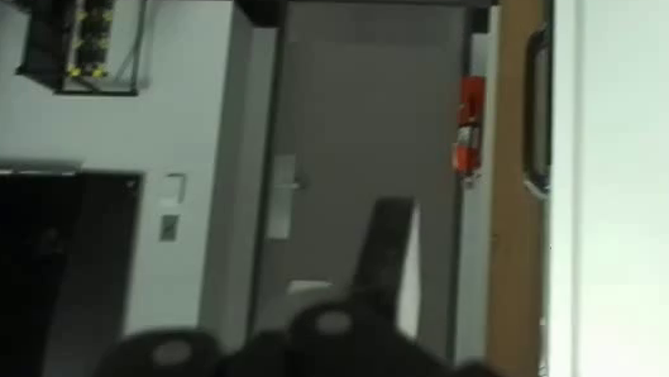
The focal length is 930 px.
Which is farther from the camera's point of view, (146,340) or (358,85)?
(358,85)

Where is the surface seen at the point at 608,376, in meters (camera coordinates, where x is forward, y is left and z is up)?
(1.554, -0.466, -0.321)

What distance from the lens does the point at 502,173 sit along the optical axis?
392.3 centimetres

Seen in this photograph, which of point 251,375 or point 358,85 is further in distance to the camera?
point 358,85

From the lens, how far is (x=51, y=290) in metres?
4.53

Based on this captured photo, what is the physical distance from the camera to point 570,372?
1566mm

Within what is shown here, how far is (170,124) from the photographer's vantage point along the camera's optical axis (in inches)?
182.69

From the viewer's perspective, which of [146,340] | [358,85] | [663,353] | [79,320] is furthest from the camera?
[358,85]

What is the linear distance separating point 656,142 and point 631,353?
1.235ft

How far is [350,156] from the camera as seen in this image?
4870 millimetres

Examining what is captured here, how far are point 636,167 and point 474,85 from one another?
9.918 feet

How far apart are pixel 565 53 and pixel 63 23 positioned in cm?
307.4

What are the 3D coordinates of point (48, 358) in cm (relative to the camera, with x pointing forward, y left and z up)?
(450.6, 125.8, -75.3)

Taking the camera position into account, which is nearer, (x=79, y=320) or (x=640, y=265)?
(x=640, y=265)

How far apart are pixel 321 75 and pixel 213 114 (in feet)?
2.21

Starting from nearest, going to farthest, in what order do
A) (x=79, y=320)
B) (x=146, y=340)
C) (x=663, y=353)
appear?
(x=146, y=340) → (x=663, y=353) → (x=79, y=320)

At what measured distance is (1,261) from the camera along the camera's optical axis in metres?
4.55

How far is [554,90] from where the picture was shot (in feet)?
5.49

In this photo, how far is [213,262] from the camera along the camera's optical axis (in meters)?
4.67

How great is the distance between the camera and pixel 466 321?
456.7 cm

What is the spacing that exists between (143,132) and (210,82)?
1.280 ft

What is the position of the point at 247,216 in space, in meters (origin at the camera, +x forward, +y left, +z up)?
(4.892, 0.430, -0.139)

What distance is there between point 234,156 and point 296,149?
322mm
